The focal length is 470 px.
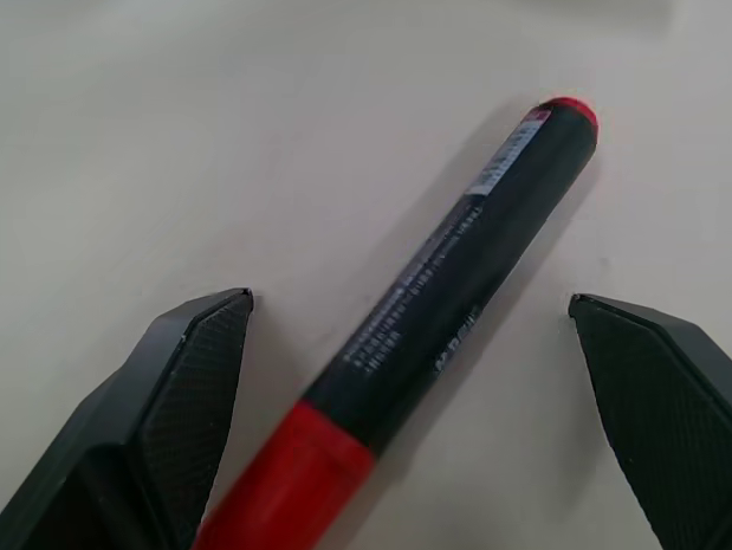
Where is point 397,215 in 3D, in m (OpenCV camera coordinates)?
(0.008, -0.014, 0.113)

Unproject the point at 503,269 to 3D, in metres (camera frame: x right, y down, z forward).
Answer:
(0.029, -0.001, 0.097)

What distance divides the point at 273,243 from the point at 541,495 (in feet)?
0.252

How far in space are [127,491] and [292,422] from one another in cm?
3.1

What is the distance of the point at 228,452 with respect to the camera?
0.311 ft

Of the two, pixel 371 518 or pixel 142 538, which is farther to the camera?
pixel 371 518

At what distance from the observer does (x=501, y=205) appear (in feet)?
0.324

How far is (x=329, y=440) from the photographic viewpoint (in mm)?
82

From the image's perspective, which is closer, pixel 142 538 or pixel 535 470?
pixel 142 538

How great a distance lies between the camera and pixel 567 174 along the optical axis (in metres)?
0.106

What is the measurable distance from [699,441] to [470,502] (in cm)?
4.3

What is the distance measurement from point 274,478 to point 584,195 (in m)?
0.099

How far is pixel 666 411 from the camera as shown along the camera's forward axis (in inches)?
2.71

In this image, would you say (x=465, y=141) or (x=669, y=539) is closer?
(x=669, y=539)

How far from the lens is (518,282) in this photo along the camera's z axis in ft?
0.359

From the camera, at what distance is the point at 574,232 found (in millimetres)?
115

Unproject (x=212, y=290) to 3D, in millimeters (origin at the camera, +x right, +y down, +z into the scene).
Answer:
(-34, 3, 103)

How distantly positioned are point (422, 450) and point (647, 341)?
0.152 feet

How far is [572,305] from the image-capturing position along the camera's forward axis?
0.313ft

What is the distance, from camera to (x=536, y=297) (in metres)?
0.108

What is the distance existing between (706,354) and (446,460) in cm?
4.9
